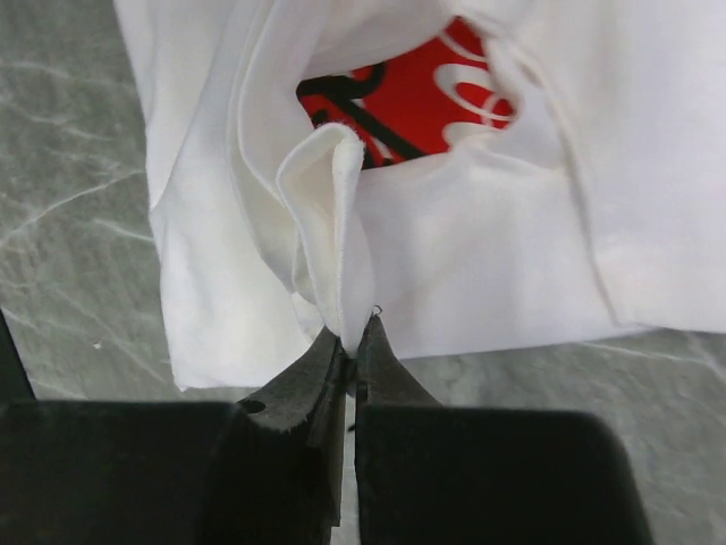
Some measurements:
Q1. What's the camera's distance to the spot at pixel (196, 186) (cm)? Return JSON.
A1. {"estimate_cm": 21.9}

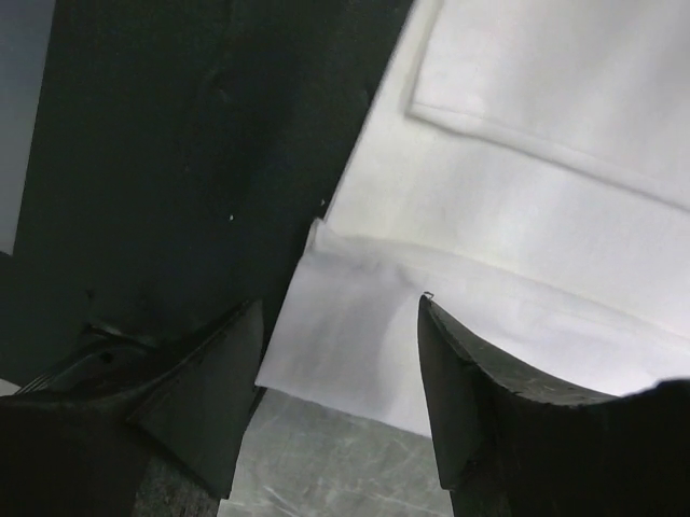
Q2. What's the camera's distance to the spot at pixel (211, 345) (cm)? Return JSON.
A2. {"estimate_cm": 9.8}

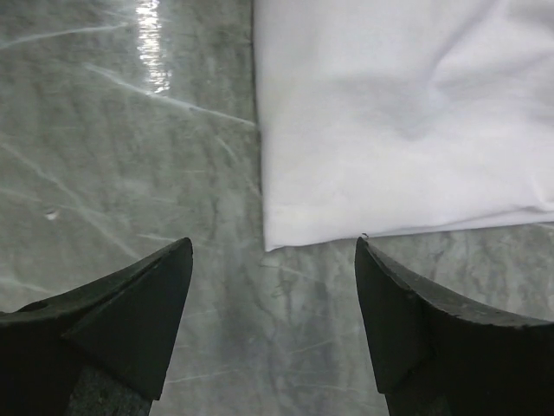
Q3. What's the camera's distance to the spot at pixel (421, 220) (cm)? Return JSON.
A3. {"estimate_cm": 19.4}

